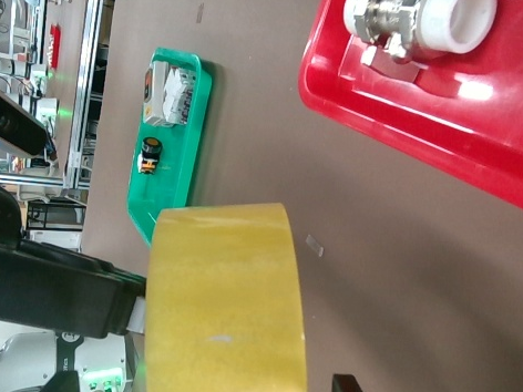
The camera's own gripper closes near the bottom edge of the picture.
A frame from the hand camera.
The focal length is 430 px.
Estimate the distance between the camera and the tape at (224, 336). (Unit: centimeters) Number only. 15.0
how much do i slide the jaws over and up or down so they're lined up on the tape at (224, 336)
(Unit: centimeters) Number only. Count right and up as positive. +0.6, +2.3
